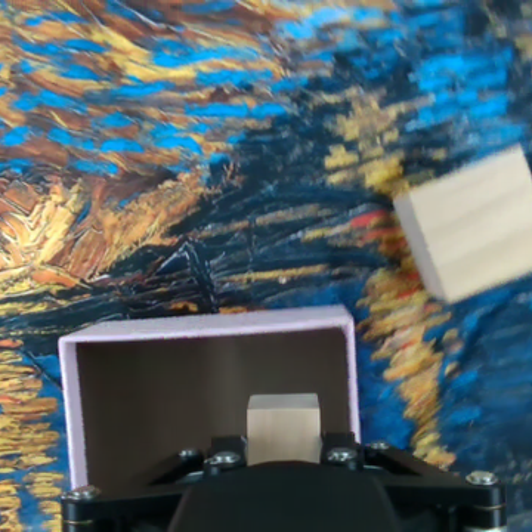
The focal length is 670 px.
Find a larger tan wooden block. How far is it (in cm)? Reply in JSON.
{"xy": [475, 219], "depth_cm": 34.0}
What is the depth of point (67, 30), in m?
0.389
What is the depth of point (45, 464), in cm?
40.9
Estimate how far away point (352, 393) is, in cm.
34.5
